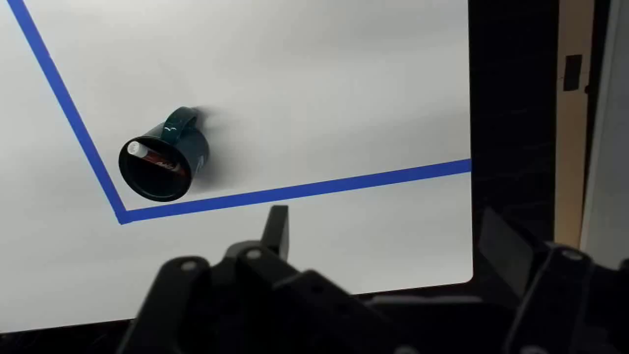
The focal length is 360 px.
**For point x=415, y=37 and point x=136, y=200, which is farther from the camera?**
point x=136, y=200

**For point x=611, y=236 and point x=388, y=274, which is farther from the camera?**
point x=611, y=236

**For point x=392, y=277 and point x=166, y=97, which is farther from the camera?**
point x=392, y=277

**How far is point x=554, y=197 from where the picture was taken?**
Around 56.2 inches.

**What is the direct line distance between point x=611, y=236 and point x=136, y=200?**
Close to 59.9 inches.

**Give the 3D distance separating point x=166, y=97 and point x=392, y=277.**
Looks like 20.2 inches.

